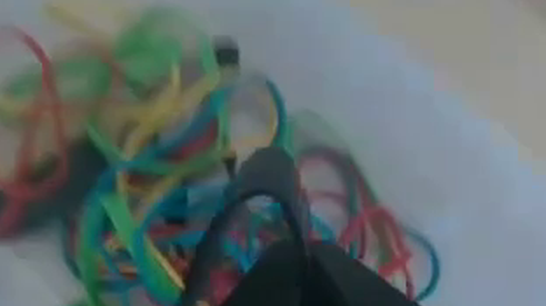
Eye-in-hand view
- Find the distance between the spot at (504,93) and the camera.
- 25.0 centimeters
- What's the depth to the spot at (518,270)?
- 23.8 centimeters
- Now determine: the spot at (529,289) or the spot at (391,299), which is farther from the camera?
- the spot at (529,289)
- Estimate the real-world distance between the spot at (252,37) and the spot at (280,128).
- 4.1 centimeters
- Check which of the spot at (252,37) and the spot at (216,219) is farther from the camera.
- the spot at (252,37)
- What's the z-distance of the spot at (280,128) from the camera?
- 23.2 centimeters
